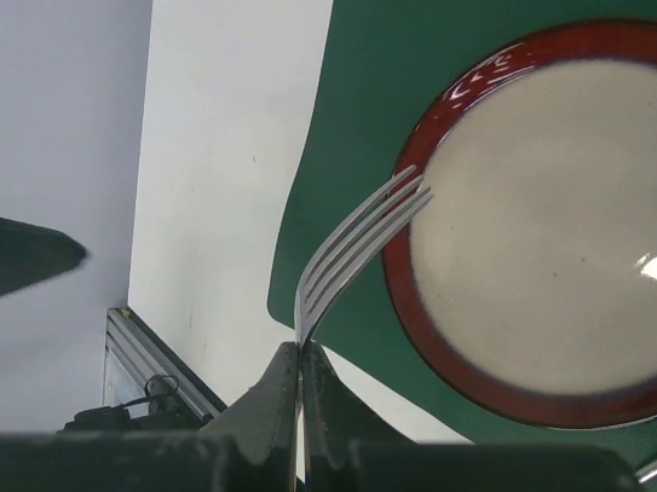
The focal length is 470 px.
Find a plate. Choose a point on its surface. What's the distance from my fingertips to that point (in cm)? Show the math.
Where the fingertips would meet: pixel (301, 352), depth: about 14.9 cm
Plate: pixel (540, 281), depth: about 25.2 cm
Ahead = object depth - fingertip depth = 25.2 - 14.9 = 10.3 cm
Right of the fingertips: about 12.7 cm
Down from the fingertips: about -2.6 cm
Distance = sqrt(ahead^2 + right^2 + down^2) = sqrt(10.3^2 + 12.7^2 + (-2.6)^2) = 16.6 cm
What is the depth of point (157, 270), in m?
0.658
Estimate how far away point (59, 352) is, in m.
0.800
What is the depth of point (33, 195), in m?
0.687
